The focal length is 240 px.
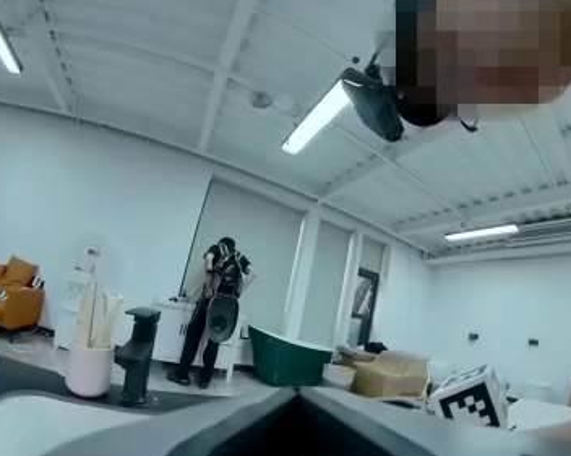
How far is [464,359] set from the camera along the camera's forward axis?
350.5 cm

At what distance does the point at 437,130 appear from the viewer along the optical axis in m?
2.07

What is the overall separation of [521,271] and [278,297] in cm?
427.4

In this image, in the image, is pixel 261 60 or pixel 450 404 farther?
pixel 261 60

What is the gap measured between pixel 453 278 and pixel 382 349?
2531 mm

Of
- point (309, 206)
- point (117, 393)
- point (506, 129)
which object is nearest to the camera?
point (117, 393)

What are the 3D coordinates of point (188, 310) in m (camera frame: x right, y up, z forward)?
(-1.021, -0.842, 2.370)

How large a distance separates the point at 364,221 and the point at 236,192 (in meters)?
2.35

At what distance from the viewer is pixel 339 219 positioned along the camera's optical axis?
4.20 meters

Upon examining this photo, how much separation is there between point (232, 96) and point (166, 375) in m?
2.95

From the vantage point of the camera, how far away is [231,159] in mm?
3303

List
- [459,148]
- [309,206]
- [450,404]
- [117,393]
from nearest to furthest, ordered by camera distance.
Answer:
[450,404]
[117,393]
[459,148]
[309,206]

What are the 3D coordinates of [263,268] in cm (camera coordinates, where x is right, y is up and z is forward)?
(-32.2, -58.7, 352.4)

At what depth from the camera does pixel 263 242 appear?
3618 millimetres

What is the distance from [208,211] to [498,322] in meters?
5.17

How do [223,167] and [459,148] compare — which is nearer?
[459,148]

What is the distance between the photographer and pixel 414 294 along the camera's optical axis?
4.62m

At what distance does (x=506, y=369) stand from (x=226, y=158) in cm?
553.3

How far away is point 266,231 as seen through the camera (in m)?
3.68

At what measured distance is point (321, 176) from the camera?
359.6 cm

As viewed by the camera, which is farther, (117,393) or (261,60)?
(261,60)

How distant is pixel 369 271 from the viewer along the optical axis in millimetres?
4428

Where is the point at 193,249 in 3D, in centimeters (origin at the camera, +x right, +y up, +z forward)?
(-121.4, -25.8, 314.0)
